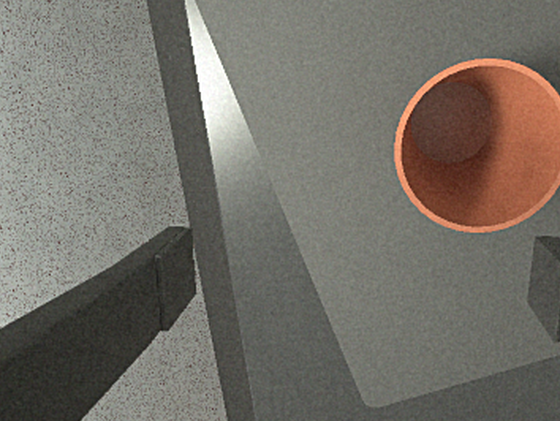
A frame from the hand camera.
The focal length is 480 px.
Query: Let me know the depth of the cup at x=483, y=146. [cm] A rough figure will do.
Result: 29 cm
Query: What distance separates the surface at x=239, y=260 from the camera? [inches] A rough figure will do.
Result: 14 in
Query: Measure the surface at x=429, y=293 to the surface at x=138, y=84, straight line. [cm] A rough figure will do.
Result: 83 cm
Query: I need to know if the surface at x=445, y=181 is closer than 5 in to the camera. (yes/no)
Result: no
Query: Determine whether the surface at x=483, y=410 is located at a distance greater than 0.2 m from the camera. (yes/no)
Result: yes
